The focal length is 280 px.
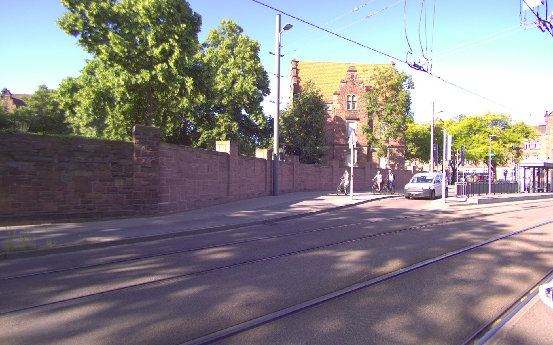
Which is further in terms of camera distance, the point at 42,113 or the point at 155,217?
the point at 42,113

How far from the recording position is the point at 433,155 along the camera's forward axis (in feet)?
140

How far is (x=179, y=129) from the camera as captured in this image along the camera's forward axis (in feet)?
118

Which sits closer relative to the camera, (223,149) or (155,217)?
(155,217)

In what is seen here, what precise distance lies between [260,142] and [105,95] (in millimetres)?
20057

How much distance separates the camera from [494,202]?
54.9 feet

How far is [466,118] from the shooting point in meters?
50.4

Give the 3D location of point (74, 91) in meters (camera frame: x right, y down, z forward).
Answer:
(-11.31, -4.44, 15.69)

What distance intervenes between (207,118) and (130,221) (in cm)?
3320

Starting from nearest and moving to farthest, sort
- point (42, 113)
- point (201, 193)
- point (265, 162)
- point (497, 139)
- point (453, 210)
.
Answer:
point (201, 193) < point (453, 210) < point (265, 162) < point (497, 139) < point (42, 113)

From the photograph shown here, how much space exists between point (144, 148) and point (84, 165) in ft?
5.39

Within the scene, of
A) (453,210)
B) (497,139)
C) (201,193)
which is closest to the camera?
(201,193)

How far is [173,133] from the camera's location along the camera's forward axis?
3552 centimetres

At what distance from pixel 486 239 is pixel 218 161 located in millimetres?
9614

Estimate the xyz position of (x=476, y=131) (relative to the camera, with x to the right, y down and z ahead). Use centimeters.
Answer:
(3430, -718, 4911)

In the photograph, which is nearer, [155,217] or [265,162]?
[155,217]

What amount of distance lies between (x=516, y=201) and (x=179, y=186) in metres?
20.1

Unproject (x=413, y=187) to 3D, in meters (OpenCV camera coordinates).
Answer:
(9.13, 0.85, 19.25)

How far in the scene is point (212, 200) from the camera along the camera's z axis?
11728mm

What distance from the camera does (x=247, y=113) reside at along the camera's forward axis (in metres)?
36.5

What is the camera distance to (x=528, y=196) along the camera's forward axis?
21.4 meters

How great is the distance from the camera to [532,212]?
1227 cm

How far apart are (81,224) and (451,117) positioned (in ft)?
225
